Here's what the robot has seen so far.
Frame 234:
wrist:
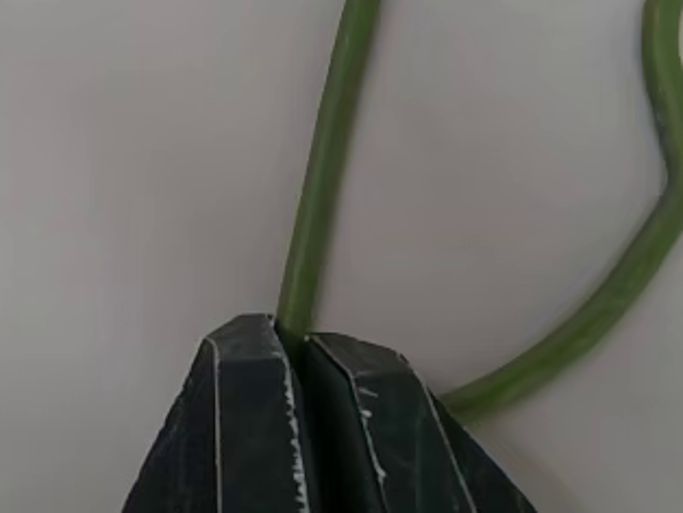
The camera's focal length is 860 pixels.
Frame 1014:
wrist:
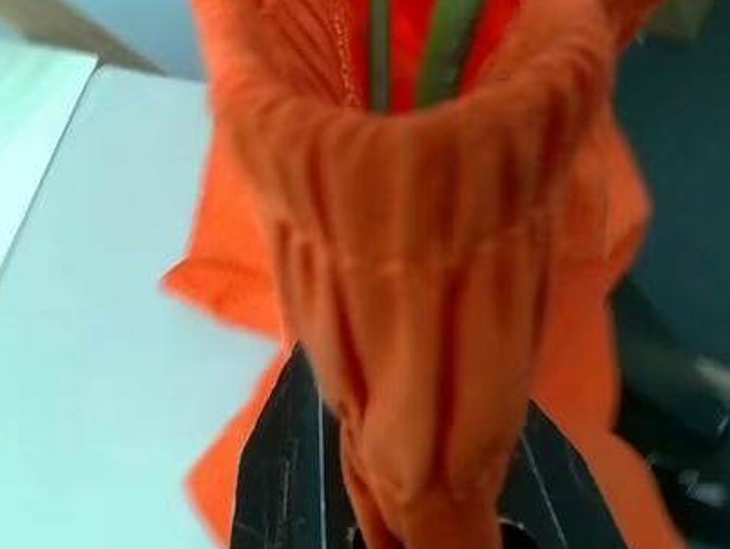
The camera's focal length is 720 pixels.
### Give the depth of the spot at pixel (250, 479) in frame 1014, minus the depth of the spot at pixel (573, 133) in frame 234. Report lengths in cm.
-4.6 centimeters.

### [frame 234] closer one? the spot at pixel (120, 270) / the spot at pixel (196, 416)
The spot at pixel (196, 416).

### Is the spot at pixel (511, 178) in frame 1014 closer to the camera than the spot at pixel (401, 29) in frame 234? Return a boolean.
True

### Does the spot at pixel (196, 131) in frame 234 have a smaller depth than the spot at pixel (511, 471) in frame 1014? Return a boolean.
False

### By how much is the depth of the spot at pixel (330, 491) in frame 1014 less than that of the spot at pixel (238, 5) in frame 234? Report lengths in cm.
5.0 centimeters.

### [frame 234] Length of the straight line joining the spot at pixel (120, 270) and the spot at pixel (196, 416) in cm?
4.3 centimeters.

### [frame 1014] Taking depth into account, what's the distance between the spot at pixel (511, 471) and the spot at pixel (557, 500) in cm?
0.5 centimeters.

